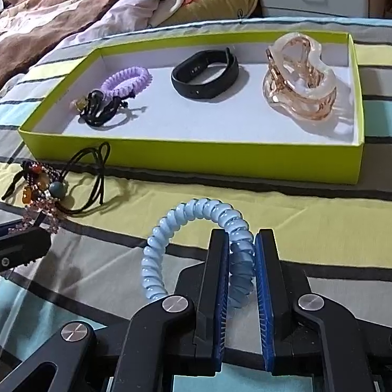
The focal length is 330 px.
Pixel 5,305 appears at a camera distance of 18.9 centimeters.
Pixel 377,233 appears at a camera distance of 15.9 centimeters.
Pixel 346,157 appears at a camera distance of 16.7 centimeters.
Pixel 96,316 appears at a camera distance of 17.3 centimeters.
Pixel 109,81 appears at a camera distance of 32.4 centimeters.
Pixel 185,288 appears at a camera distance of 9.4 centimeters.
